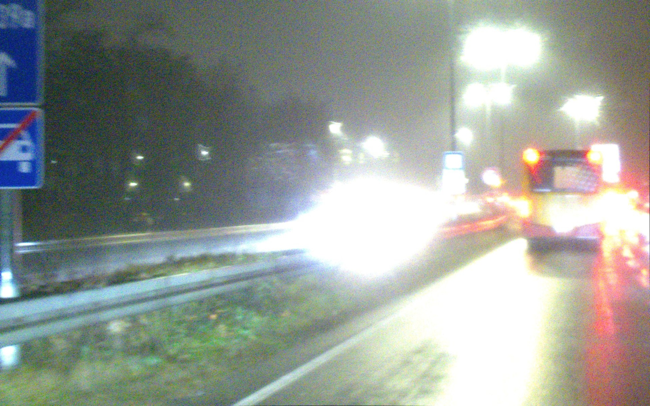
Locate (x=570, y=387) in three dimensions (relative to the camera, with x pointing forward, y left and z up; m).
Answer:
(9.51, -2.03, -1.54)

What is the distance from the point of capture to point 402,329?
13542mm

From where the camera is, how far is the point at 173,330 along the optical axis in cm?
1141

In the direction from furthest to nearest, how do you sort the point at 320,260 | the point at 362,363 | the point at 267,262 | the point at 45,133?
the point at 320,260, the point at 267,262, the point at 362,363, the point at 45,133

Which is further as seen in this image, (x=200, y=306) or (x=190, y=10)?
(x=200, y=306)

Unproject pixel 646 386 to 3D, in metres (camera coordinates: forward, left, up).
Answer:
(9.57, -2.67, -1.54)

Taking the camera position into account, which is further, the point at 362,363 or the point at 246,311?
the point at 246,311

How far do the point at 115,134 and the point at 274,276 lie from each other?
5.94m

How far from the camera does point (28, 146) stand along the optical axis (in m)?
8.57

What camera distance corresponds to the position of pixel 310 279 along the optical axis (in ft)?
60.5

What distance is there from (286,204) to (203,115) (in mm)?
52979

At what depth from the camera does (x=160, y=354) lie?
1063cm

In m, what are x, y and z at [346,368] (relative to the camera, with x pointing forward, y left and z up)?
(10.30, -0.21, -1.50)

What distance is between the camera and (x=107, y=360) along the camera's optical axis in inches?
359

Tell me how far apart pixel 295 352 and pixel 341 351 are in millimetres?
455

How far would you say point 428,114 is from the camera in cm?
3734

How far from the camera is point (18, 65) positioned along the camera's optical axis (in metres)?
8.59

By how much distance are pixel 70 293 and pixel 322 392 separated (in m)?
2.25

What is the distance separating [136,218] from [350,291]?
9345 millimetres

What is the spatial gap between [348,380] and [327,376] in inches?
10.3

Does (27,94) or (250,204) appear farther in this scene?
(250,204)

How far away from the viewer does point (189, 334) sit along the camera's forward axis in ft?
37.6

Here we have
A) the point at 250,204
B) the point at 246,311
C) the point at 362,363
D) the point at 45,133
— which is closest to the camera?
the point at 45,133
